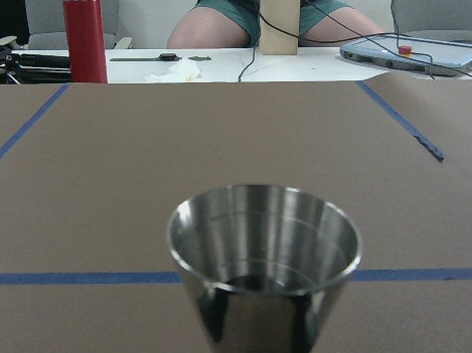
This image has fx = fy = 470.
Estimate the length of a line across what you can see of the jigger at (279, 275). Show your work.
Actual size ≈ 5.6 cm
Edges: (180, 275), (349, 275)
Size in pixels = 349 - 180 = 169 px
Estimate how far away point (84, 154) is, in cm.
44.0
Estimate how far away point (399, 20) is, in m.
2.147
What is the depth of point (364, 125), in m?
0.496
